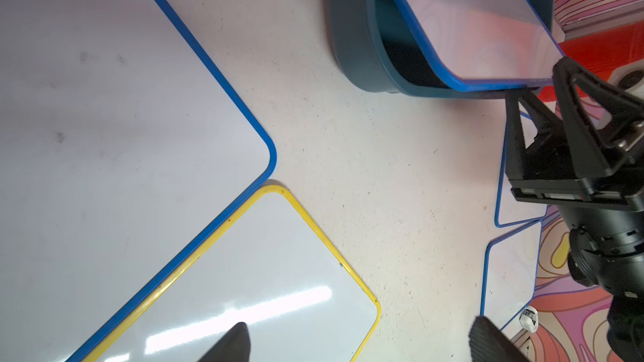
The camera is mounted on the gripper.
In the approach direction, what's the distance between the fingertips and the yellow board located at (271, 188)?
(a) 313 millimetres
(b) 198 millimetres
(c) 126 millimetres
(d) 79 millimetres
(c)
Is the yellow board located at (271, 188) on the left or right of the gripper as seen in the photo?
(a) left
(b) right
(a)
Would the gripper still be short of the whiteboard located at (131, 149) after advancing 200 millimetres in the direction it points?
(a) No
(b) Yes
(a)
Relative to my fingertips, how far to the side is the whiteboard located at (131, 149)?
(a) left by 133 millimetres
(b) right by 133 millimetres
(a)
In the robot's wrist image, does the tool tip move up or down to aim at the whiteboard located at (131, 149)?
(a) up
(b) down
(a)
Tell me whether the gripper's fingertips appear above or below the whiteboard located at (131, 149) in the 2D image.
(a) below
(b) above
(a)
